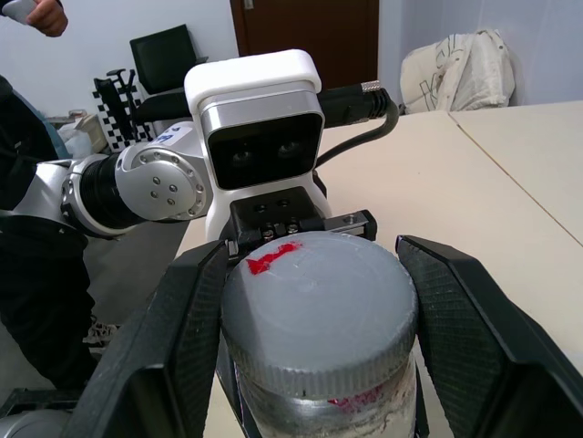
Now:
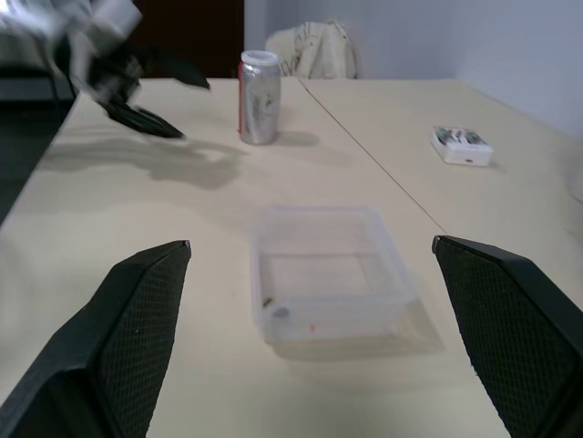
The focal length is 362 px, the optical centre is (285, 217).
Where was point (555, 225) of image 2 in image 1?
out of view
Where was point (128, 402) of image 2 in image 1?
on the gripper
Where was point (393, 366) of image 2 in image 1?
out of view
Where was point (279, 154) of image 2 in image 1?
[428, 227]
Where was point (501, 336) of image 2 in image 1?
on the gripper
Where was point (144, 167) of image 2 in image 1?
hidden
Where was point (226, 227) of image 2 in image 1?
hidden
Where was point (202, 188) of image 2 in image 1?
hidden
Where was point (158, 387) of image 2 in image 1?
on the gripper
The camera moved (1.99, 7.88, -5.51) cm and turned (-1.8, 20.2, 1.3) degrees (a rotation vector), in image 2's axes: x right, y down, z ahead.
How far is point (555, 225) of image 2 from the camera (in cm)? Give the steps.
Same point in image 1: out of view, so can't triangulate
Depth by eye ≈ 39.2 cm
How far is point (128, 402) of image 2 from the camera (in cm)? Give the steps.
Same point in image 1: it moves with the camera, so can't triangulate
Depth by eye ≈ 6.4 cm
